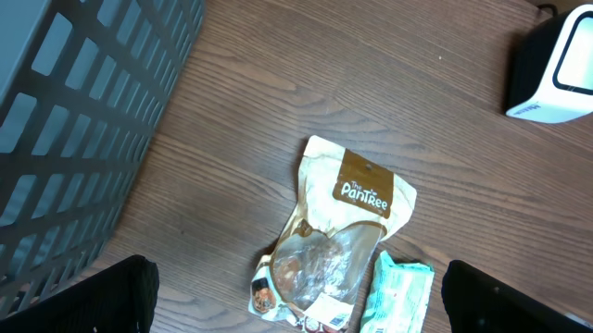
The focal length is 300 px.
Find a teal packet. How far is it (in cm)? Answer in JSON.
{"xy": [396, 308], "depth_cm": 35.8}
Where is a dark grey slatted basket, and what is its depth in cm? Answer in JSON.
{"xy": [94, 54], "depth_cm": 16.4}
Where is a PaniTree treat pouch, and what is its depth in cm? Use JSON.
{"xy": [355, 204], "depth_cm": 33.2}
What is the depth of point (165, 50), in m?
0.267
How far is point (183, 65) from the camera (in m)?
0.341
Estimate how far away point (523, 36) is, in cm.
42.4
